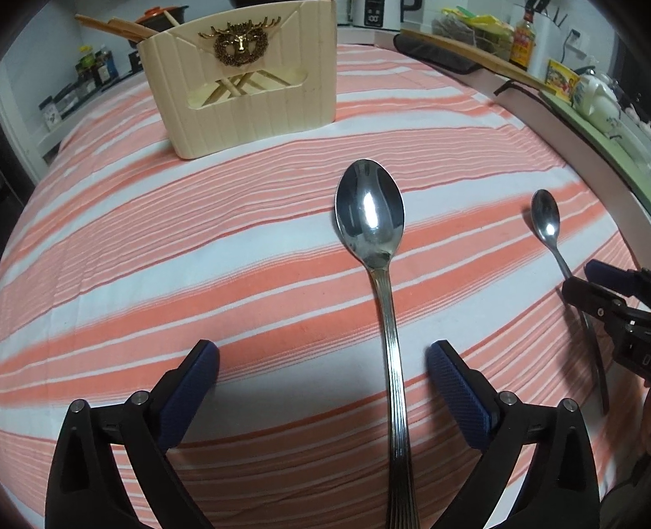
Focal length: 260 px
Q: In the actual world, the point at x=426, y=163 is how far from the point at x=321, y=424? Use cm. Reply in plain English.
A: About 19.3 cm apart.
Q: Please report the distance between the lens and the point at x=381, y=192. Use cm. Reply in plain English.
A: Somewhere near 13.7 cm.
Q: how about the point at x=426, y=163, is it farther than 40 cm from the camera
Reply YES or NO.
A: NO
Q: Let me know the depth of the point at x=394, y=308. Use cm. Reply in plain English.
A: Maybe 12.1 cm.
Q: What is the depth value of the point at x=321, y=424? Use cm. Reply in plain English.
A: Close to 9.2 cm.
